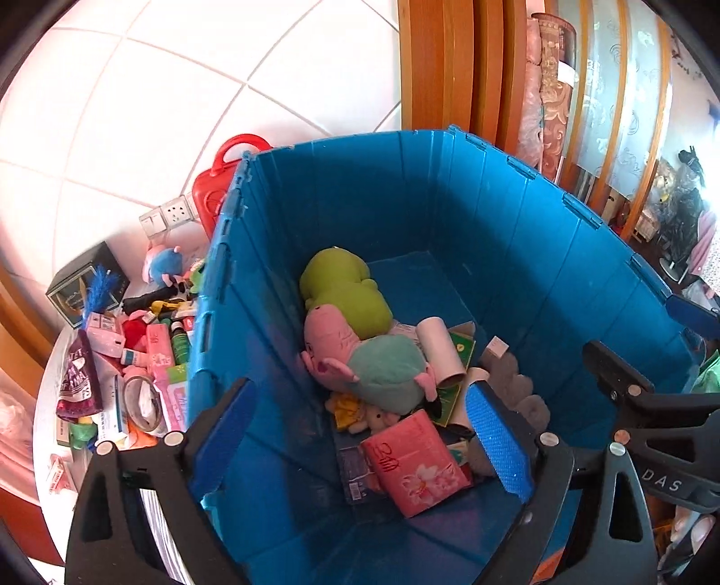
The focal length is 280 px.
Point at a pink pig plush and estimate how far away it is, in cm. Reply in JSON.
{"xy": [360, 360], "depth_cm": 35.0}
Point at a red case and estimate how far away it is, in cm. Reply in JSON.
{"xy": [216, 194], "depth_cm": 54.7}
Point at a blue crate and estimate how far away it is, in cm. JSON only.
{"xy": [494, 225], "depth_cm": 39.5}
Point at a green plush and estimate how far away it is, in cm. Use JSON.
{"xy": [347, 293], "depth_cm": 43.4}
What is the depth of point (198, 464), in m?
0.060
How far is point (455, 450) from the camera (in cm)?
32.5
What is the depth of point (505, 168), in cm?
33.3
